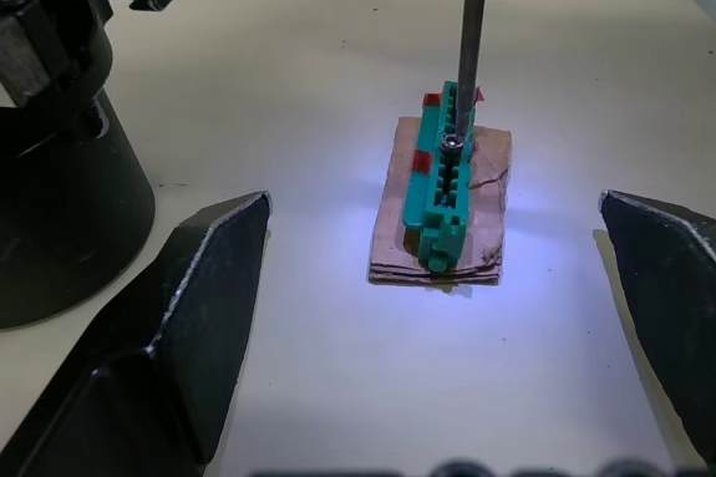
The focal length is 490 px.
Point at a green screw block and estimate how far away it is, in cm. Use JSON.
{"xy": [436, 206], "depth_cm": 9.0}
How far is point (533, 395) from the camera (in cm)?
8.4
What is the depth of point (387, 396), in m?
0.084
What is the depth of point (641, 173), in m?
0.121
